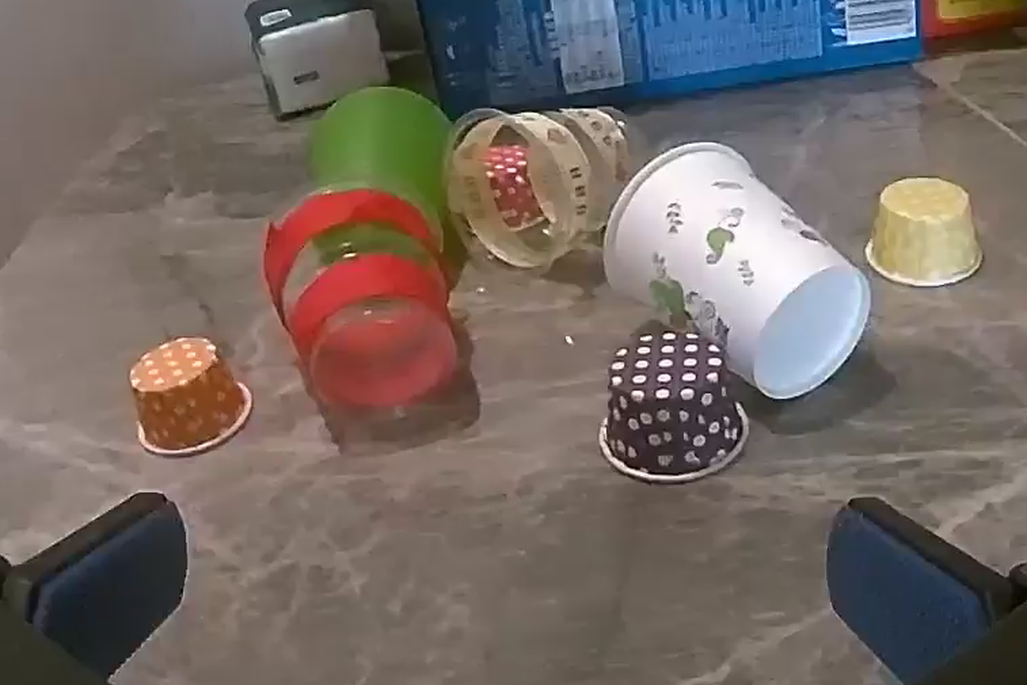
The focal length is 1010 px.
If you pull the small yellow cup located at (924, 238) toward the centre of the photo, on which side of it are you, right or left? Left
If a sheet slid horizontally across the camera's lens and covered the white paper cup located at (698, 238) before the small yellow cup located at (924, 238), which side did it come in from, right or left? Left
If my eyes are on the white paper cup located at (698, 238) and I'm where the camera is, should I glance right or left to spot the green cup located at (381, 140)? Left
